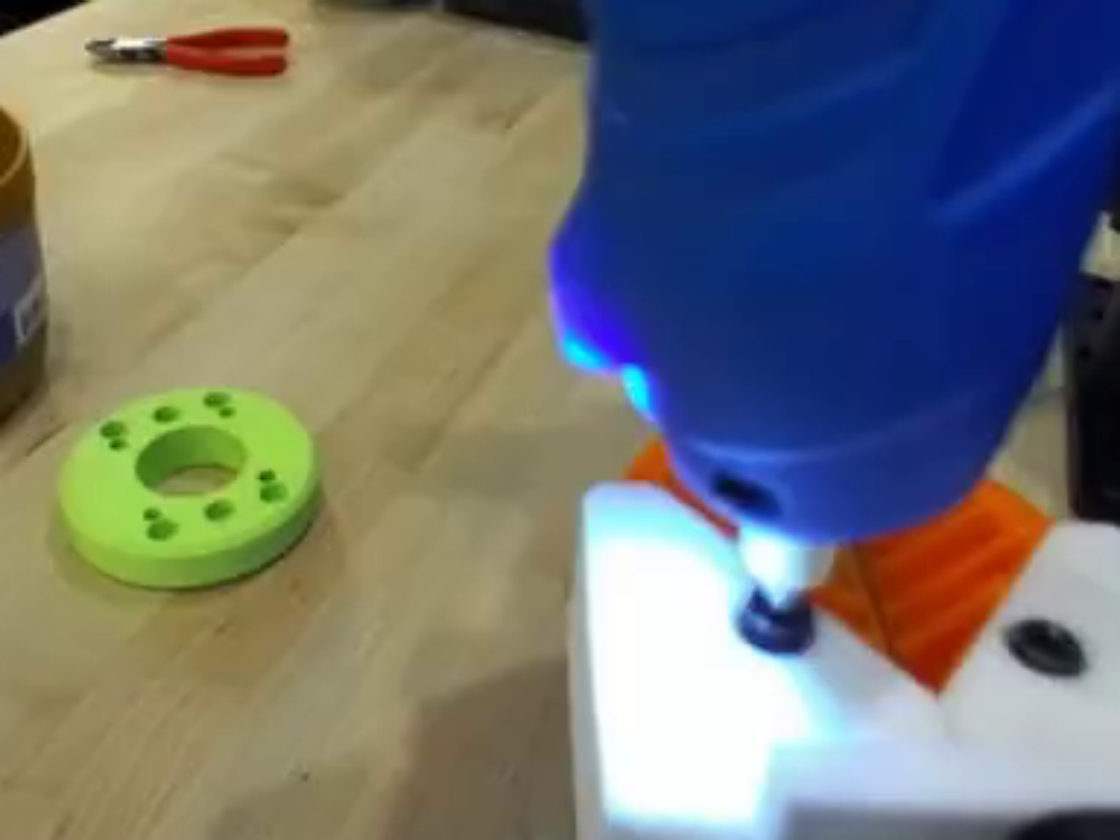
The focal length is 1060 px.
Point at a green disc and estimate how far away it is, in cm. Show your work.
Pixel: (168, 540)
Opposite edges: (59, 488), (317, 488)
Size in the image = 317 − 59 = 258 px
Real size ≈ 8.7 cm
Depth = focal length × real size ÷ size in the image = 1060 × 8.7 ÷ 258 = 35.7 cm
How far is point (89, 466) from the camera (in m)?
0.37
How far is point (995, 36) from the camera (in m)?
0.09
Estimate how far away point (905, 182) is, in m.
0.09
